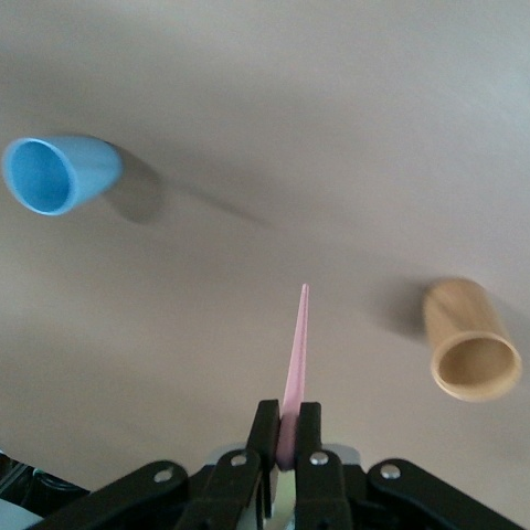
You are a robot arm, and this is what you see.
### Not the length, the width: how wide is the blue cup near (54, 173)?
8.2 centimetres.

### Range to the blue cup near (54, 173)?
48.9 centimetres.

